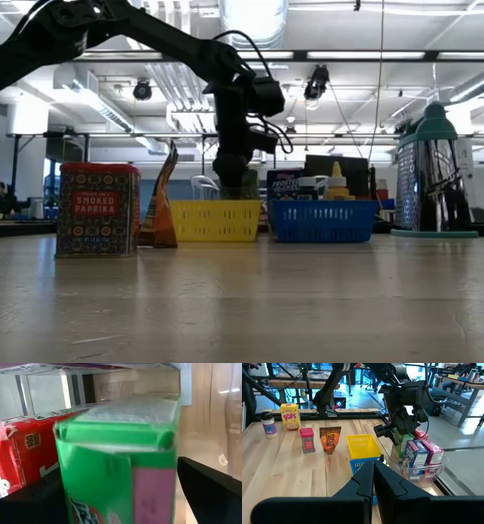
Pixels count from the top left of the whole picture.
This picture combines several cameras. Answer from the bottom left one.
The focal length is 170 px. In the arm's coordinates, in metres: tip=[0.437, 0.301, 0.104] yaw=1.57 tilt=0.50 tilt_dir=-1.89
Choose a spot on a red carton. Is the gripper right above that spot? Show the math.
Red carton: pixel (2, 457)
Going straight down, the gripper lands at: (132, 462)
Offset right in the image: about -0.031 m
Offset up in the image: about 0.017 m
Image right, in the arm's axes = (cos(yaw), sin(yaw)) = (cos(1.57), sin(1.57)) = (0.001, 1.000)
Image up, in the arm's axes = (-sin(yaw), cos(yaw)) = (-1.000, 0.001)
Move = offset right * image right + offset up * image up = -0.031 * (0.001, 1.000) + 0.017 * (-1.000, 0.001) = (-0.017, -0.031) m
Target = tip + move = (0.437, 0.301) + (-0.017, -0.031) = (0.420, 0.270) m
Distance to move = sqrt((-0.017)^2 + (-0.031)^2) = 0.035 m
Lined up (within 0.02 m)? 0.035 >= 0.02, so no
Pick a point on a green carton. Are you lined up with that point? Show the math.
Green carton: pixel (120, 468)
Going straight down, the gripper lands at: (132, 462)
Offset right in the image: about 0.017 m (measured in the arm's xy plane; from this camera angle, the point appears left of the landing spot)
Offset up in the image: about 0.018 m (measured in the arm's xy plane; from this camera angle, the point appears below the landing spot)
Image right, in the arm's axes = (cos(yaw), sin(yaw)) = (cos(1.57), sin(1.57)) = (0.001, 1.000)
Image up, in the arm's axes = (-sin(yaw), cos(yaw)) = (-1.000, 0.001)
Move = offset right * image right + offset up * image up = 0.017 * (0.001, 1.000) + 0.018 * (-1.000, 0.001) = (-0.018, 0.017) m
Target = tip + move = (0.437, 0.301) + (-0.018, 0.017) = (0.419, 0.318) m
Distance to move = sqrt((-0.018)^2 + 0.017^2) = 0.025 m
Lined up (within 0.02 m)? 0.025 >= 0.02, so no
